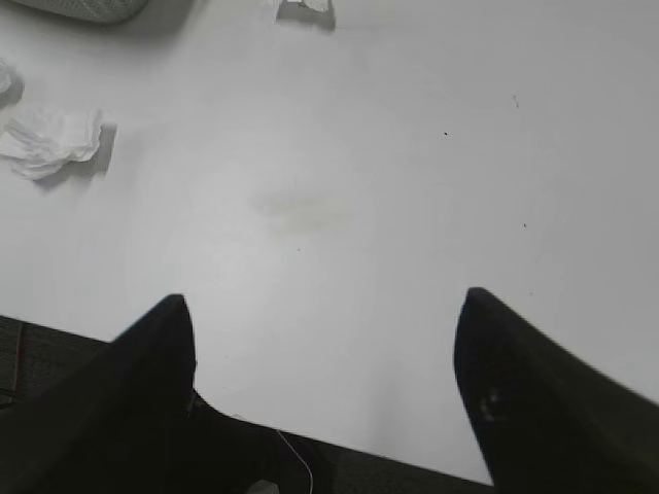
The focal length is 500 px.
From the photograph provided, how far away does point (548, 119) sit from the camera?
336 mm

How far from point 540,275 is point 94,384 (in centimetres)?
28.2

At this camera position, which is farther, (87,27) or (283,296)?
(87,27)

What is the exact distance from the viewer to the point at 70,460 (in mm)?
67

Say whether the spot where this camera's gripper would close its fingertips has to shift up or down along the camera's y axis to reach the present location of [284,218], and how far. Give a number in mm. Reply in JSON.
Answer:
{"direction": "up", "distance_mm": 32}

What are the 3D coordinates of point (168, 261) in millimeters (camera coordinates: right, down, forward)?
(-104, 22, 324)

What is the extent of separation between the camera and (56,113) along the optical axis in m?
0.352

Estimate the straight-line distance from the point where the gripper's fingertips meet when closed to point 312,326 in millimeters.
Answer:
191

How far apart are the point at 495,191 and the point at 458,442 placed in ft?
0.501

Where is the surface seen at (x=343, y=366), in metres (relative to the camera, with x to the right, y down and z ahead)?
(0.007, 0.083, 0.301)

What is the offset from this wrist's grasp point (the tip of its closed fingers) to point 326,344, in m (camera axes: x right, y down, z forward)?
(-0.002, 0.045, 0.184)

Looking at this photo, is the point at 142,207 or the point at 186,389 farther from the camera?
the point at 142,207

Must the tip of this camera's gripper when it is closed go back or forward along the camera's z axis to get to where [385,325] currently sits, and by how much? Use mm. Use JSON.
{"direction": "forward", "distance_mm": 185}

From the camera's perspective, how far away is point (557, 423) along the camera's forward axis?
74 mm

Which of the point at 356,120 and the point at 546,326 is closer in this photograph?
the point at 546,326

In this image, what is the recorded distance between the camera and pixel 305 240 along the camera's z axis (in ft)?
1.060

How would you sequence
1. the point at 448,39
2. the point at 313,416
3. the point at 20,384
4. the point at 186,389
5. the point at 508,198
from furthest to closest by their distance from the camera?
1. the point at 20,384
2. the point at 448,39
3. the point at 508,198
4. the point at 313,416
5. the point at 186,389

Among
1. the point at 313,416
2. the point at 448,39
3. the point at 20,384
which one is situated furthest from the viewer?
the point at 20,384

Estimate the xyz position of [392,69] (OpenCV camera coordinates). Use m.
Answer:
(0.042, -0.110, 0.352)

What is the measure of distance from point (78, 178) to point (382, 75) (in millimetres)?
218

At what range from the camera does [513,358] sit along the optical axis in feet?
0.296

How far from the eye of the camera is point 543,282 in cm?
30.9

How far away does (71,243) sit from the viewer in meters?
0.330

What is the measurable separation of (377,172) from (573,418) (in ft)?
0.885

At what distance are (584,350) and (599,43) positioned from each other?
207 millimetres

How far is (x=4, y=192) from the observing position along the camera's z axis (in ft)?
1.122

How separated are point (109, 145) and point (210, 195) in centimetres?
8.1
